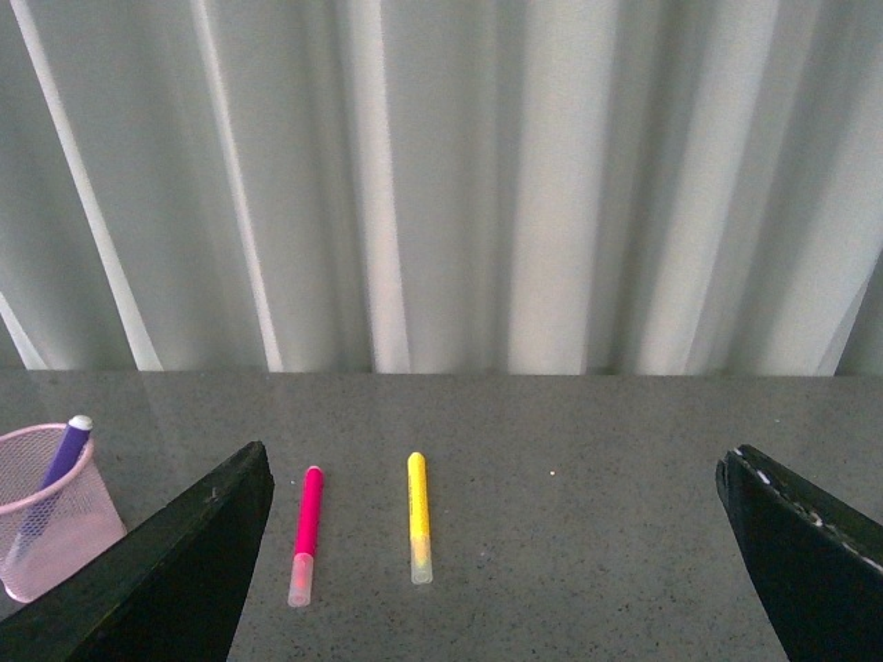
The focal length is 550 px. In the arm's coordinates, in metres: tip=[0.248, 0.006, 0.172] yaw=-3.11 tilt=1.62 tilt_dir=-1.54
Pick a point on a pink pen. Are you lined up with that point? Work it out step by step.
Pink pen: at (313, 479)
Going straight down, the gripper lands: below the picture
Gap right in the picture ≈ -0.129 m
Gap up in the picture ≈ 0.295 m
Picture right, in the arm's axes = (cos(yaw), sin(yaw)) = (cos(-3.11), sin(-3.11)) = (-1.000, -0.032)
Picture up, in the arm's axes = (-sin(yaw), cos(yaw)) = (0.032, -1.000)
Move = gap right · picture right + gap up · picture up = -0.129 · (-1.000, -0.032) + 0.295 · (0.032, -1.000) = (0.138, -0.291) m
New position = tip + move = (0.248, 0.006) + (0.138, -0.291) = (0.386, -0.285) m
Length of the move = √(0.138² + (-0.291)²) = 0.322 m
Lined up (within 0.02 m)? 0.322 ≥ 0.02, so no
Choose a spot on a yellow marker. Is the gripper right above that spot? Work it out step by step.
Yellow marker: at (418, 502)
Going straight down, the gripper lands: below the picture
Gap right in the picture ≈ -0.036 m
Gap up in the picture ≈ 0.268 m
Picture right, in the arm's axes = (cos(yaw), sin(yaw)) = (cos(-3.11), sin(-3.11)) = (-1.000, -0.032)
Picture up, in the arm's axes = (-sin(yaw), cos(yaw)) = (0.032, -1.000)
Move = gap right · picture right + gap up · picture up = -0.036 · (-1.000, -0.032) + 0.268 · (0.032, -1.000) = (0.045, -0.267) m
New position = tip + move = (0.248, 0.006) + (0.045, -0.267) = (0.293, -0.261) m
Length of the move = √(0.045² + (-0.267)²) = 0.271 m
Lined up (within 0.02 m)? 0.271 ≥ 0.02, so no
